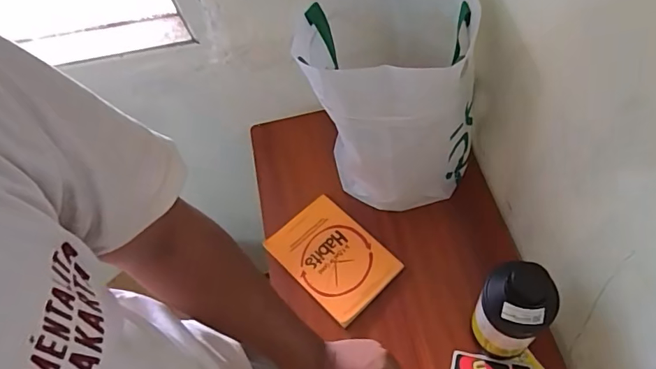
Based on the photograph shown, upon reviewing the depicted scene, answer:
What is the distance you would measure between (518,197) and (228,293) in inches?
18.40

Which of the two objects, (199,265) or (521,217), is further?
(521,217)

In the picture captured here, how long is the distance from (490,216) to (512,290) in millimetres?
284

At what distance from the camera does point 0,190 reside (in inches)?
9.25

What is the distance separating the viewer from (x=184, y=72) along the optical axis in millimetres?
834

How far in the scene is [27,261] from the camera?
24.0 cm

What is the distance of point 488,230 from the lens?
0.778m

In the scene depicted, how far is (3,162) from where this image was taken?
0.240 m

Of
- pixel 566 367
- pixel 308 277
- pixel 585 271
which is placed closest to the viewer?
pixel 585 271

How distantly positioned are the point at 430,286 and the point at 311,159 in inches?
12.31

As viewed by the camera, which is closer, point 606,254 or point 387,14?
point 606,254

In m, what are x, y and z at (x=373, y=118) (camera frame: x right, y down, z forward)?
(0.063, -0.087, 0.612)

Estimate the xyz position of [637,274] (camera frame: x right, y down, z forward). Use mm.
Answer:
(303, 88, 417)

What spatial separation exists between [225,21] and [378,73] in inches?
11.31

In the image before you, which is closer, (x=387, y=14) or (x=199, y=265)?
(x=199, y=265)

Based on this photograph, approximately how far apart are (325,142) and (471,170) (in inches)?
10.69

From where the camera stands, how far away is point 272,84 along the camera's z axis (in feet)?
2.783

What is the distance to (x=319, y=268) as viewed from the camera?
0.775 m

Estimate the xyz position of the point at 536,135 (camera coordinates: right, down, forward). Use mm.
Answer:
(299, -70, 628)

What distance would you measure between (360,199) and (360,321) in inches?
8.47

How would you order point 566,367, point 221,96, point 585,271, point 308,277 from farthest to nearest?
point 221,96
point 308,277
point 566,367
point 585,271

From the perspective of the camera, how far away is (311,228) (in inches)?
32.04

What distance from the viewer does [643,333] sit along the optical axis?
423 millimetres
